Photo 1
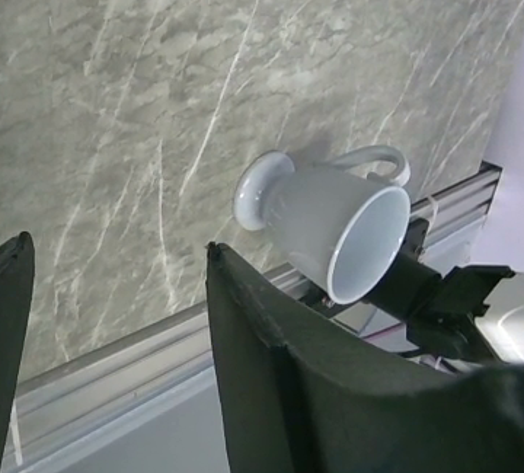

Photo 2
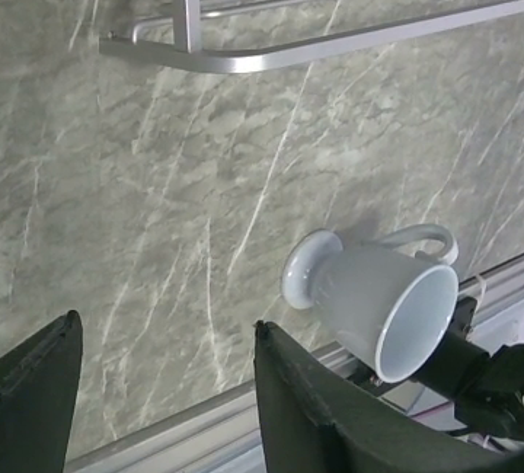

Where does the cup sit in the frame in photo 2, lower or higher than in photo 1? lower
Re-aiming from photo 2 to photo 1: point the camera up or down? down
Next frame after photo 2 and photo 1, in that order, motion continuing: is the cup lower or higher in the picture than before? higher
